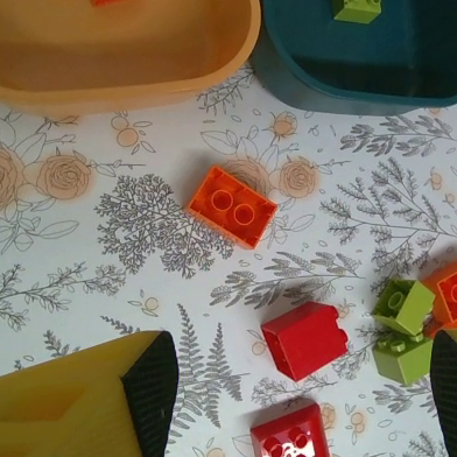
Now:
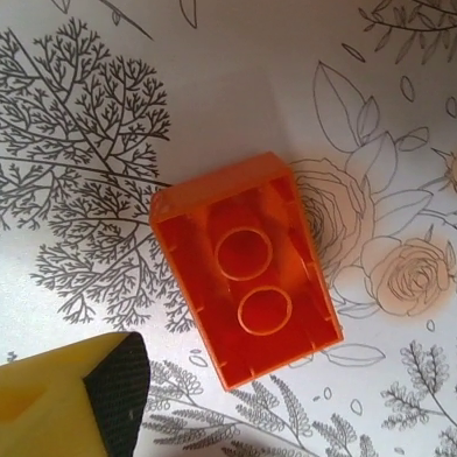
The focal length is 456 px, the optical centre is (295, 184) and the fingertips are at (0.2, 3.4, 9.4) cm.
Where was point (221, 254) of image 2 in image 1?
[214, 204]
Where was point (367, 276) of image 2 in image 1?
[279, 189]
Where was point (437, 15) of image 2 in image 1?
[225, 89]
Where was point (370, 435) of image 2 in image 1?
[339, 252]
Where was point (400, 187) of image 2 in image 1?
[262, 150]
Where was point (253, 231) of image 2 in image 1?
[220, 193]
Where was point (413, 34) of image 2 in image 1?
[222, 101]
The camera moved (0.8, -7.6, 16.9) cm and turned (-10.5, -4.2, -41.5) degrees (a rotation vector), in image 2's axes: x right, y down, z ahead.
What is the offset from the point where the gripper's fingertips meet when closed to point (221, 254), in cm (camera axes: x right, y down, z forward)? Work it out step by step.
In image 1: (214, 204)
Lens distortion: small
Without the rotation = (214, 204) rotated by (10.5, 4.2, 41.5) degrees = (281, 79)
Shift in y = 79 - 254 = -175 px
Pixels from centre = 79 - 184 = -105 px
Depth = (focal length · move down - pixels from centre · move ahead) / shift = (456 · (-7.6) - (-105) · 16.9) / (-175) = (-3465.6 - (-1774.5)) / (-175) = -1691.1 / (-175) = 9.7 cm
Right of the camera = (x - centre x) · depth / focal length = (221 - 295) · 9.7 / 456 = -1.6 cm
Down from the camera = (y - centre y) · depth / focal length = (254 - 184) · 9.7 / 456 = 1.5 cm
Offset = (right, down, depth) - fingertips = (-1.6, 1.5, 9.7) - (0.2, 3.4, 9.4) = (-1.8, -1.9, 0.3) cm
Between the fingers? maybe
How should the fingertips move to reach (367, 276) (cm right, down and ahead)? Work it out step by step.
In image 1: (279, 189)
Lens distortion: small
Without the rotation = (279, 189) rotated by (10.5, 4.2, 41.5) degrees = (340, 111)
Shift in y = 111 - 276 = -165 px
Pixels from centre = 111 - 184 = -73 px
Depth = (focal length · move down - pixels from centre · move ahead) / shift = (456 · (-7.6) - (-73) · 16.9) / (-165) = (-3465.6 - (-1233.7)) / (-165) = -2231.9 / (-165) = 13.5 cm
Right of the camera = (x - centre x) · depth / focal length = (367 - 295) · 13.5 / 456 = 2.1 cm
Down from the camera = (y - centre y) · depth / focal length = (276 - 184) · 13.5 / 456 = 2.7 cm
Offset = (right, down, depth) - fingertips = (2.1, 2.7, 13.5) - (0.2, 3.4, 9.4) = (1.9, -0.7, 4.1) cm
Between the fingers? no
